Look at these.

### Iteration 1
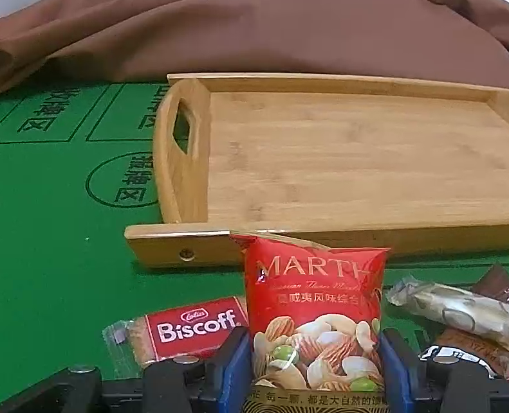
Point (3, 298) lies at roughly 0.237 m from the camera.
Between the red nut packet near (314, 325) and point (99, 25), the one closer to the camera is the red nut packet near (314, 325).

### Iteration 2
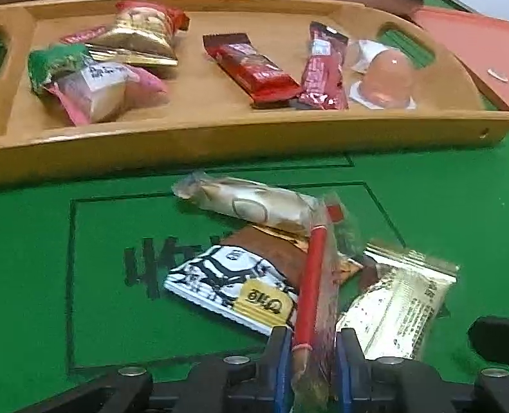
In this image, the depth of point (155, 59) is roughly 0.303 m.
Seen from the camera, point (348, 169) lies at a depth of 0.272 m.
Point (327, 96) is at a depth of 0.295 m.
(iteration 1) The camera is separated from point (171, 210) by 0.258 m.

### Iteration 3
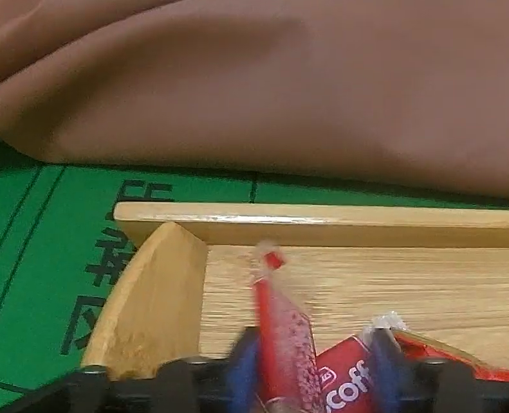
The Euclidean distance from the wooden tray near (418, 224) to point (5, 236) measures 0.213 m.
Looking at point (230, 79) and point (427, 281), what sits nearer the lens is point (427, 281).
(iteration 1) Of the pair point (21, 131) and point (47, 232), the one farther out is point (21, 131).
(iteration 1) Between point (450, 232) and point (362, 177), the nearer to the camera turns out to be point (450, 232).
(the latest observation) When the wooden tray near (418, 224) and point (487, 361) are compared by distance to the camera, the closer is point (487, 361).
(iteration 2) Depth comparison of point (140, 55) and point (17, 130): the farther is point (140, 55).
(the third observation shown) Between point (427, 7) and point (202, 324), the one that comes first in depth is point (202, 324).
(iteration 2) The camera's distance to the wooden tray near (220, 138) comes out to 0.246 m.
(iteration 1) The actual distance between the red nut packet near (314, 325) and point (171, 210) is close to 0.140 m.
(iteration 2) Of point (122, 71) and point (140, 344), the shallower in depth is point (140, 344).
